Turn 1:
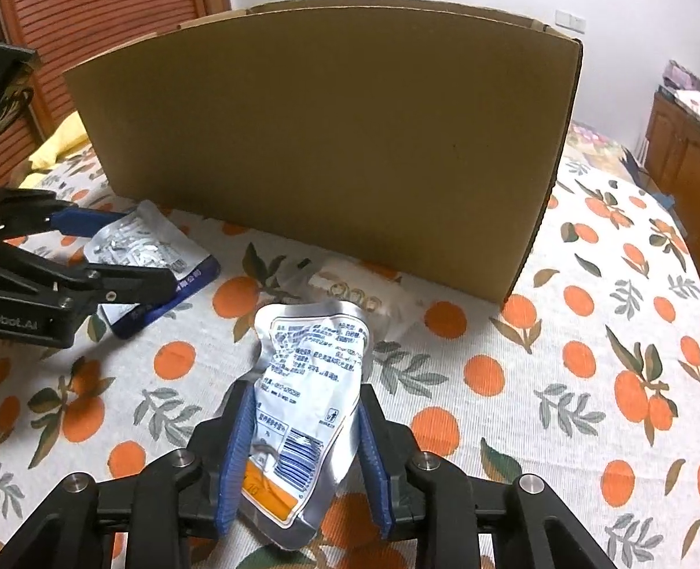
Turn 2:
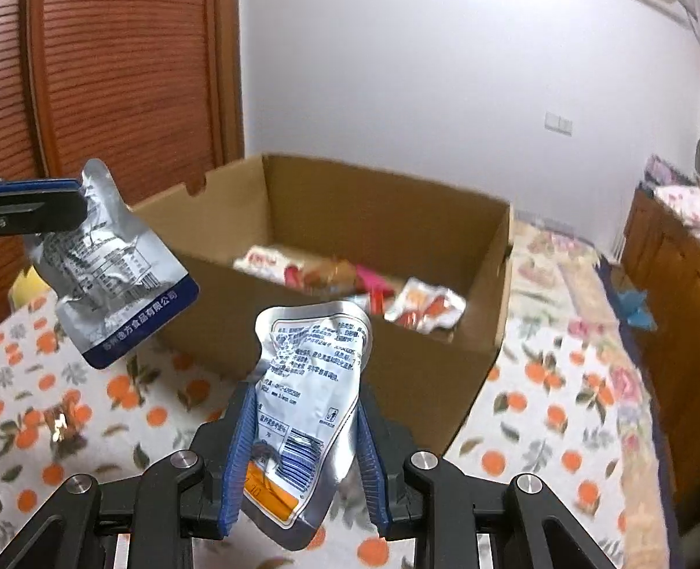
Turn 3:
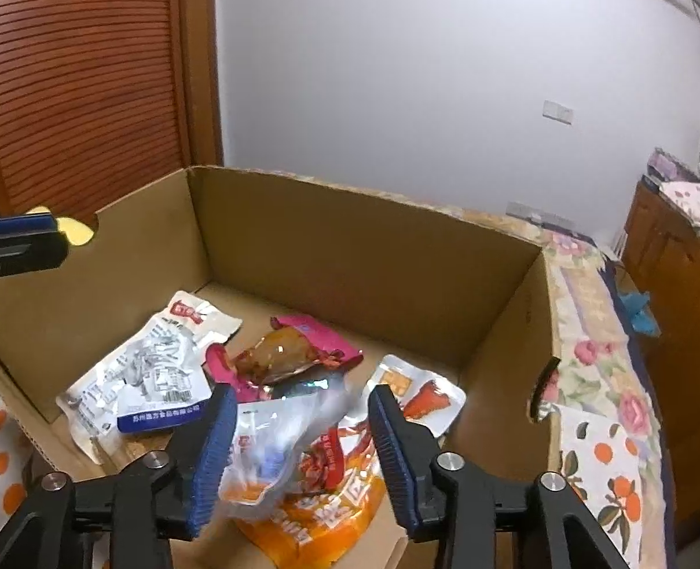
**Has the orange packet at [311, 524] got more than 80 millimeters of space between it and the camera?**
Yes.

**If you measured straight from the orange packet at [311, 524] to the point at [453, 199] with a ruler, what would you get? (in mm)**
1948 millimeters.

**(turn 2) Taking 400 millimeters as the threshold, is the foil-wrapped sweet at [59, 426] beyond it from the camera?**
No.

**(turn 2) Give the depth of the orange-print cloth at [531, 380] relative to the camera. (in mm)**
297 millimeters.

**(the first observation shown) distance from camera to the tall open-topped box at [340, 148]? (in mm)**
137 millimeters.

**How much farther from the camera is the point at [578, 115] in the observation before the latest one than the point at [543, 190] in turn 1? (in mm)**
1380 millimeters.

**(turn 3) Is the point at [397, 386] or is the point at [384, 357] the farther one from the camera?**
The point at [384, 357].

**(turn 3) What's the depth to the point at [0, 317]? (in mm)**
146 millimeters.

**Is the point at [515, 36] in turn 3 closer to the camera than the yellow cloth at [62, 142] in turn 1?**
No.

